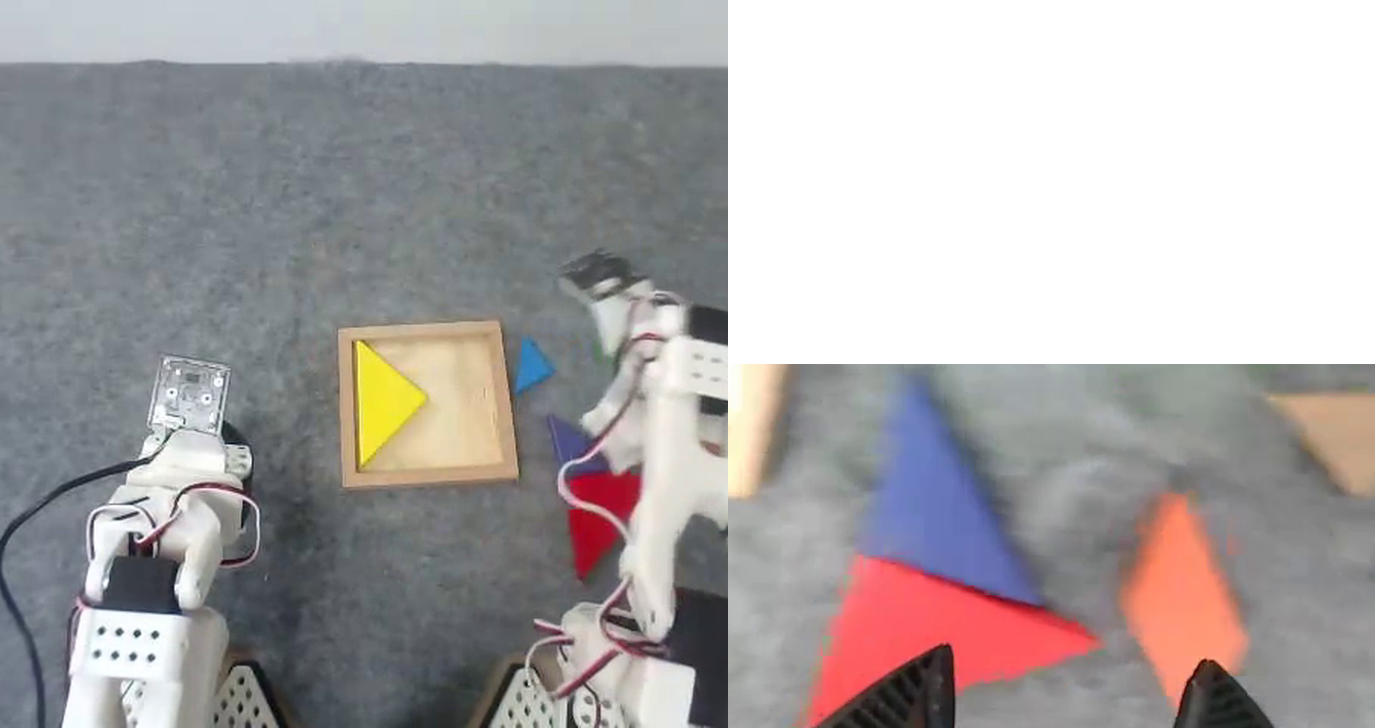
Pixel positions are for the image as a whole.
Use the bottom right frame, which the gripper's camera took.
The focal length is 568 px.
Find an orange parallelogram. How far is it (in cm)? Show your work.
Pixel: (1183, 594)
Endpoints: (1126, 618), (1222, 576)
Apparent span = √((1222 - 1126)² + (618 - 576)²) = 105 px
Real span ≈ 3.0 cm
Distance from the camera = focal length × real span / apparent span = 568 × 3.0 / 105 = 16.2 cm
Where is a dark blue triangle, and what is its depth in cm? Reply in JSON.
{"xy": [928, 487], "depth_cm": 15.1}
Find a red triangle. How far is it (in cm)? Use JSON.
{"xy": [948, 632], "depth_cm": 16.9}
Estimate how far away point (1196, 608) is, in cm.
16.9
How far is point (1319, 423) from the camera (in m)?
0.144
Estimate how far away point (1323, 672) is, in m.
0.178
